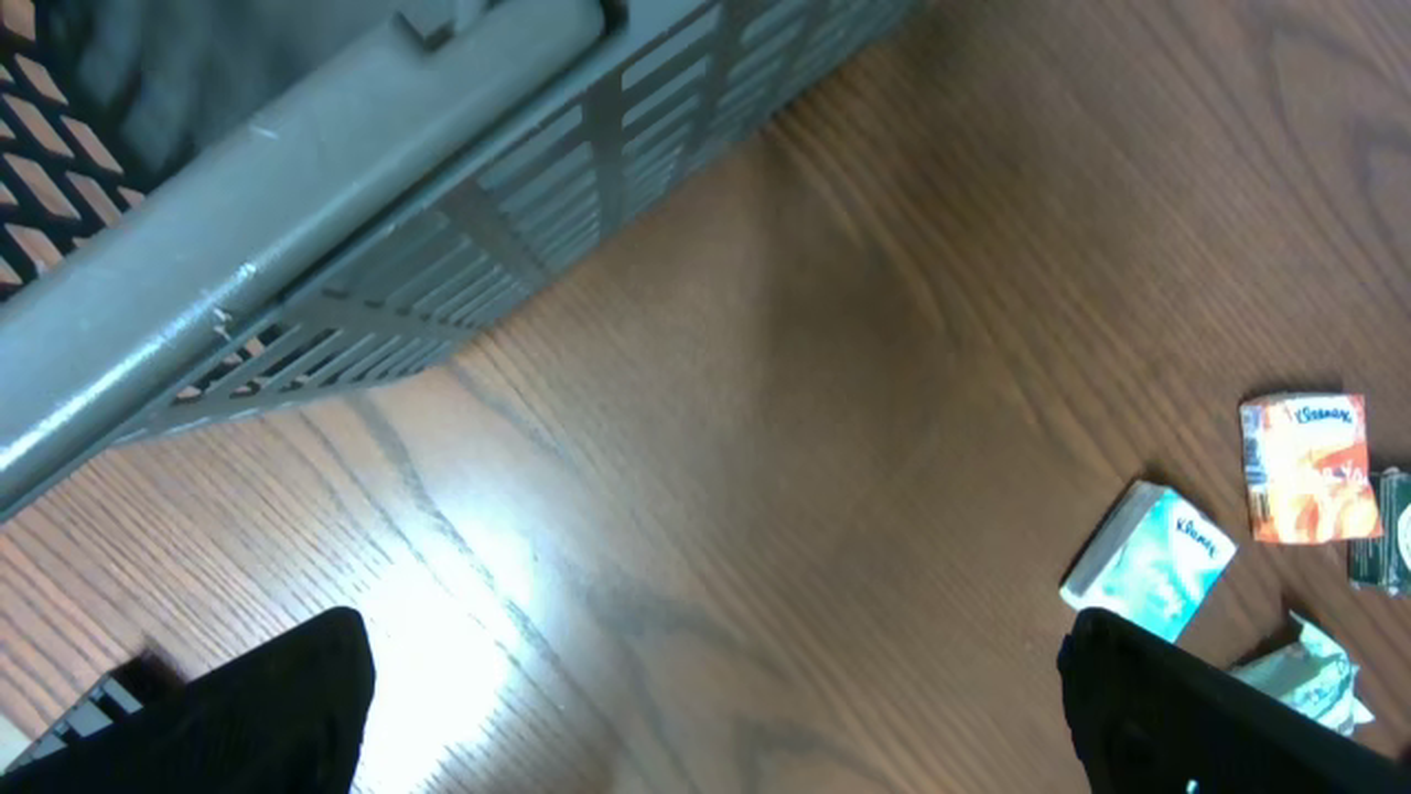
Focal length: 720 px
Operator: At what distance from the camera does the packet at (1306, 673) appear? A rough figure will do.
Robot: 36 cm
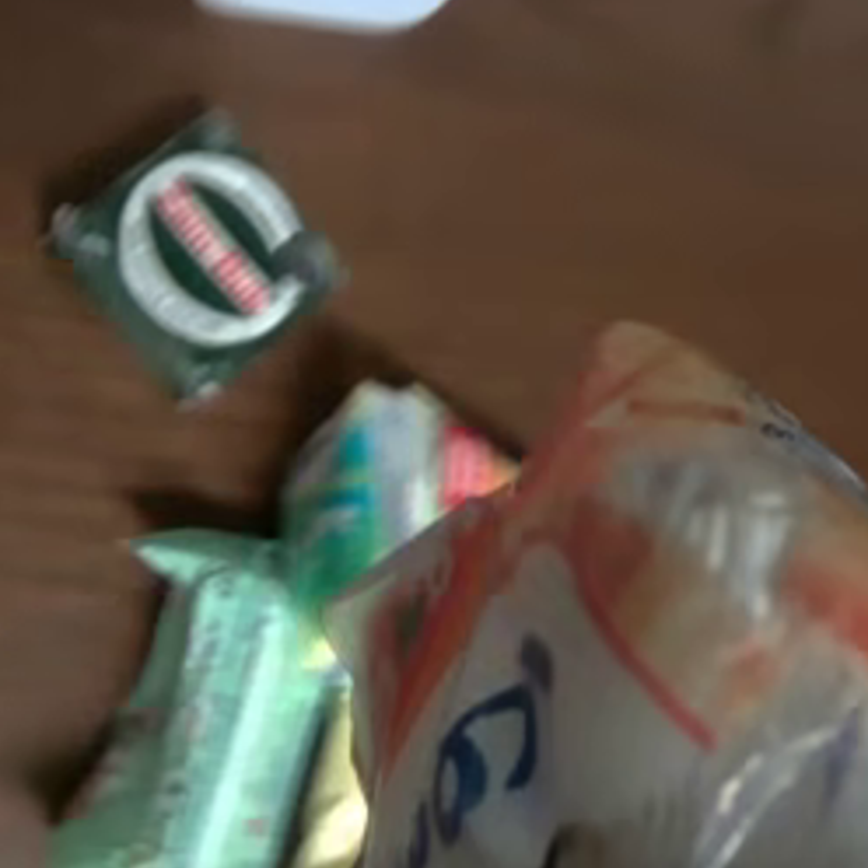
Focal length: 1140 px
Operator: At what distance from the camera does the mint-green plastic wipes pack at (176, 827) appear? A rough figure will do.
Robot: 29 cm
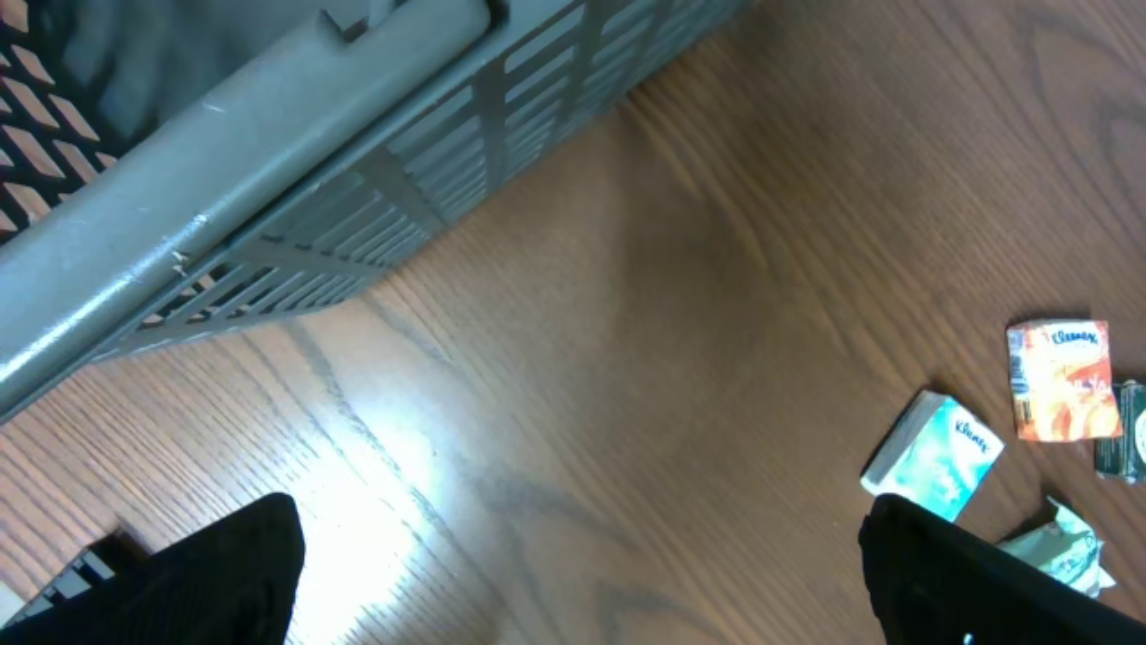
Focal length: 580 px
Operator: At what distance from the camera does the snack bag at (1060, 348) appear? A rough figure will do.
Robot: 35 cm
